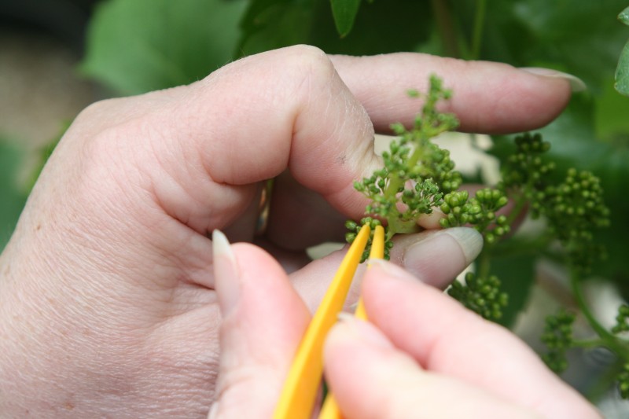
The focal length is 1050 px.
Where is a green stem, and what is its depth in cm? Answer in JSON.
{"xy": [394, 194], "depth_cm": 24.6}
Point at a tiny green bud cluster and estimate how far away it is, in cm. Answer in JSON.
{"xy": [412, 170], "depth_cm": 24.0}
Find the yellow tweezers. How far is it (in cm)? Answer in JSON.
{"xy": [317, 332], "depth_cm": 22.6}
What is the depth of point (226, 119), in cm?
26.7
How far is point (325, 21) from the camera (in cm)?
33.0
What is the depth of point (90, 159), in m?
0.283
